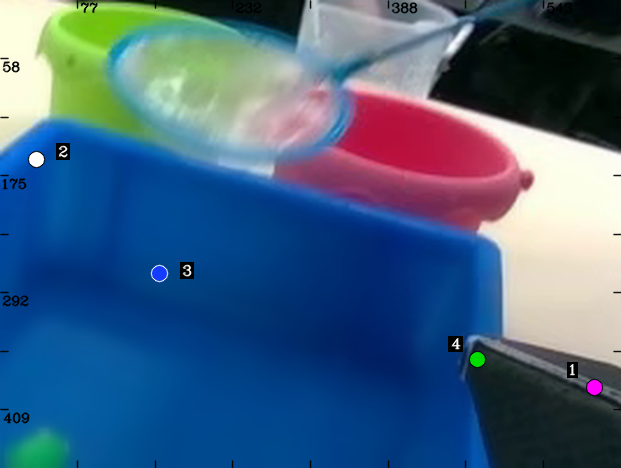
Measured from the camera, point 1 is 3.2 inches away.
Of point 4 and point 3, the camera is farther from point 3.
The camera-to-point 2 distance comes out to 13.3 inches.
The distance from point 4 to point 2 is 10.6 inches.
